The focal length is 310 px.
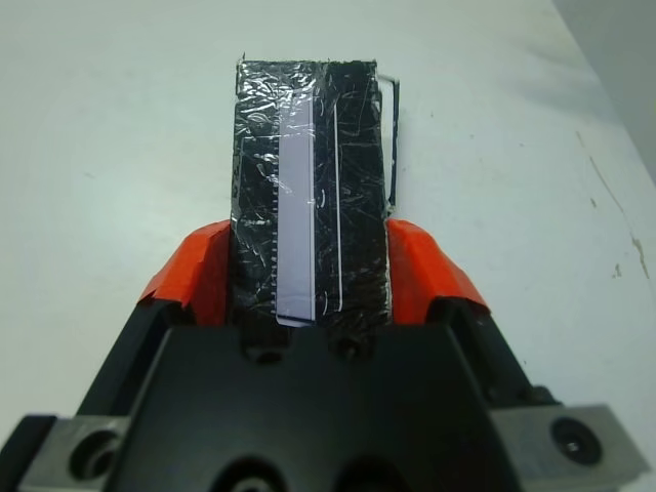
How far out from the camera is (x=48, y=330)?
123 millimetres

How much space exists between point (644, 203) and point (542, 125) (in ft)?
0.286

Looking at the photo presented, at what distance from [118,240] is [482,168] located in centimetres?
21.2

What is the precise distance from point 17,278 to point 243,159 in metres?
0.111

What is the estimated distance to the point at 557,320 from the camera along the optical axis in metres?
0.145

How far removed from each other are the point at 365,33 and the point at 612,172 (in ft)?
0.741

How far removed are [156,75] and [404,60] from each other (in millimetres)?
194

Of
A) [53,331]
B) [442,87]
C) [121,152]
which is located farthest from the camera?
[442,87]

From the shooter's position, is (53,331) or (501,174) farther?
(501,174)

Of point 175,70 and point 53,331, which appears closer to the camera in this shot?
point 53,331

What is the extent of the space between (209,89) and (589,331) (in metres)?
0.259

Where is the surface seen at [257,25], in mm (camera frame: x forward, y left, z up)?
(255, 42, 193)

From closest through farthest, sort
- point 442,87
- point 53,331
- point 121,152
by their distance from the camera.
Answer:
point 53,331, point 121,152, point 442,87

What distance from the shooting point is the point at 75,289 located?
13.1 cm

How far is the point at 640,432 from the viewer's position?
123 mm

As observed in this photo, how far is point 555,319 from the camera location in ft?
0.478

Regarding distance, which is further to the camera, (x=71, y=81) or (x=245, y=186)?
(x=71, y=81)

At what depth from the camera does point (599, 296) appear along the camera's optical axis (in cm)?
15.6

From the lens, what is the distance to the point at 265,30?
0.824 feet

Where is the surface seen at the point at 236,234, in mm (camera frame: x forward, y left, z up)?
(120, 28, 9)

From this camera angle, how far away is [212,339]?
2.31 inches

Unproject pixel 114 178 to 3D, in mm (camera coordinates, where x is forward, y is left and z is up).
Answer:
(161, 102, 41)

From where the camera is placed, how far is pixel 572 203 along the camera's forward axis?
0.191 metres
